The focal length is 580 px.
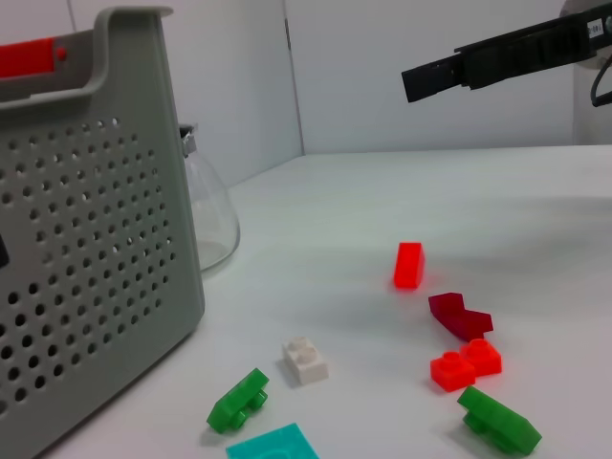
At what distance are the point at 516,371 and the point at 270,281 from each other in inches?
8.04

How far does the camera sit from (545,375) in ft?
0.932

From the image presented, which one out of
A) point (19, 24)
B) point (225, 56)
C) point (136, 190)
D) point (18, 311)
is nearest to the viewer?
point (18, 311)

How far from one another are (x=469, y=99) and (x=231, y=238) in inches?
18.15

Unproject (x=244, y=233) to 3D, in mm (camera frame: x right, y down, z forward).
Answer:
(-55, 1, 576)

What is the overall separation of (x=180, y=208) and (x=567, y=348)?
22.6 cm

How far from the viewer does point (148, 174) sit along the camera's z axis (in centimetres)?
32.0

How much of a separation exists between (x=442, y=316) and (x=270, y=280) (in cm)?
15.0

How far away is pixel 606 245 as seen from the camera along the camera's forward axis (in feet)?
1.399

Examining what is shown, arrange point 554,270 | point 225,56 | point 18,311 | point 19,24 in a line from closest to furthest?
point 18,311, point 554,270, point 19,24, point 225,56

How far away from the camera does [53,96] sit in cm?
25.5

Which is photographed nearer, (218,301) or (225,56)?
(218,301)

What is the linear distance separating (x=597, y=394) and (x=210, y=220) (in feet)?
1.053

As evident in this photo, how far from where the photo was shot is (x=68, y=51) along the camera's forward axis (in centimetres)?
40.2

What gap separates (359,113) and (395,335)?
593 mm

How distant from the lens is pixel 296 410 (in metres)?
0.283

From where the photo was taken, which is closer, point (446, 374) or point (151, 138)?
point (446, 374)

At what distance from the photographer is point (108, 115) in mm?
292

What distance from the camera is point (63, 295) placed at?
0.270m

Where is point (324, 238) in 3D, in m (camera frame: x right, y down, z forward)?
(0.022, 0.005, 0.525)

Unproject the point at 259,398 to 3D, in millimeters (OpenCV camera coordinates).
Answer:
(-20, 80, 283)

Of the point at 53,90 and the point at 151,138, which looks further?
the point at 53,90

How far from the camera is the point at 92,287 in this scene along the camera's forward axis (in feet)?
0.934
